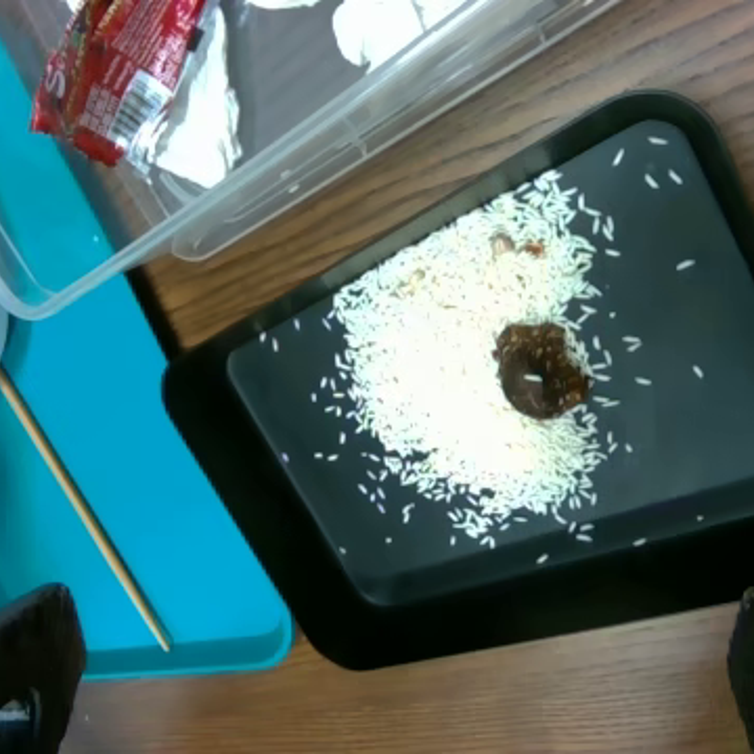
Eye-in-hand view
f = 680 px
The teal tray located at (x=84, y=359) sits 0.37 m from the gripper's fingertips.
